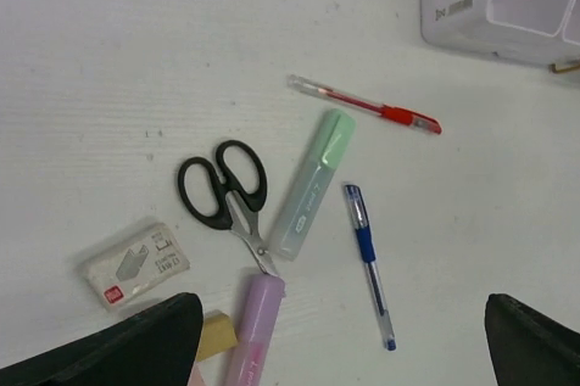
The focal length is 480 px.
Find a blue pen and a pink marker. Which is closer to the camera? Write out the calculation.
Blue pen: pixel (355, 201), depth ≈ 37.3 cm
Pink marker: pixel (266, 290), depth ≈ 32.4 cm
Comparison: 32.4 < 37.3
Closer to the camera: pink marker
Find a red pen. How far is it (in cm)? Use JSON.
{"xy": [399, 116], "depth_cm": 38.8}
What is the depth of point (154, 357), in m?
0.116
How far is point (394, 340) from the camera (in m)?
0.412
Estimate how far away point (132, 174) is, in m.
0.283
